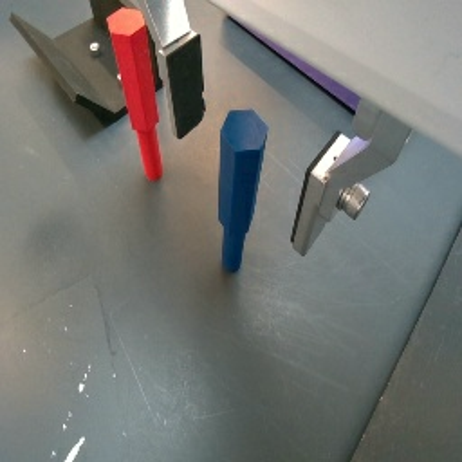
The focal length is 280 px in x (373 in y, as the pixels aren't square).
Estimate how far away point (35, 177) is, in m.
0.239
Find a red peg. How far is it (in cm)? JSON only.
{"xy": [127, 27], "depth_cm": 15.9}
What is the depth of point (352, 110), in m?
0.288
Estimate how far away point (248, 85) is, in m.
0.297
